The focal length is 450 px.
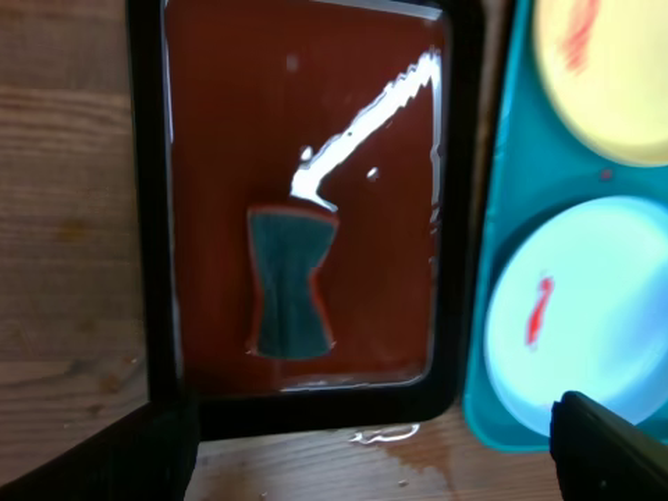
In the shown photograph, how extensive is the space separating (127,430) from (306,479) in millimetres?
288

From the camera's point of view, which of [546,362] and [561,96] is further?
[546,362]

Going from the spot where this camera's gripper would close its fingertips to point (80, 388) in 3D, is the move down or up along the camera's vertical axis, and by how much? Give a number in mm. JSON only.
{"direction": "down", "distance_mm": 53}

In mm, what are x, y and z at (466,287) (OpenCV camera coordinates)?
(93, 26, 308)

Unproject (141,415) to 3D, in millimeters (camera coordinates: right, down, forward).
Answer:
(-33, 28, 81)

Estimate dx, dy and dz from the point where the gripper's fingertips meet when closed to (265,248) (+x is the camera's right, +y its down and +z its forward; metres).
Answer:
(-0.051, -0.035, 0.195)

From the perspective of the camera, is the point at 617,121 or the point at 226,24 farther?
the point at 617,121

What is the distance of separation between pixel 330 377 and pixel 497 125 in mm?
205

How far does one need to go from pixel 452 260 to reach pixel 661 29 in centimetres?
21.6

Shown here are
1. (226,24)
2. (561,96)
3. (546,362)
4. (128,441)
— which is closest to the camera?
(128,441)

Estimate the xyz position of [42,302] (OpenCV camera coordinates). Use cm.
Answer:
(-17.3, 3.1, 28.5)

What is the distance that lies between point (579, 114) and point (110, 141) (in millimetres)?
298

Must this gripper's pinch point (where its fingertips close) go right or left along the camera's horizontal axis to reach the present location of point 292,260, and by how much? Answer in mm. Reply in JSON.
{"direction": "left", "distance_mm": 34}

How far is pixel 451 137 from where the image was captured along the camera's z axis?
0.291 meters

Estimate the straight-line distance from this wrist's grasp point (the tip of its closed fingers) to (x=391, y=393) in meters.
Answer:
0.237

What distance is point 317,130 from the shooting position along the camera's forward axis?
281mm

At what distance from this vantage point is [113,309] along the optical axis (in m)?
0.291

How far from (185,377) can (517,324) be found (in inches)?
9.12

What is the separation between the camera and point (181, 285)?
0.290 metres

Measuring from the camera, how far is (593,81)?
29.2cm

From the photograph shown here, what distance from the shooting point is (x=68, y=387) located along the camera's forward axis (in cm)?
29.6

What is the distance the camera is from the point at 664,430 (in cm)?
35.8

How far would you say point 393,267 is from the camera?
0.304m

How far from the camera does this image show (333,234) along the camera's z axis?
290 mm

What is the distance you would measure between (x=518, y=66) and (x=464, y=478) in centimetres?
30.7

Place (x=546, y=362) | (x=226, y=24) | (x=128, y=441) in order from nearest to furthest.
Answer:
(x=128, y=441) → (x=226, y=24) → (x=546, y=362)

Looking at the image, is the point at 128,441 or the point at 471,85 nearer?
the point at 128,441
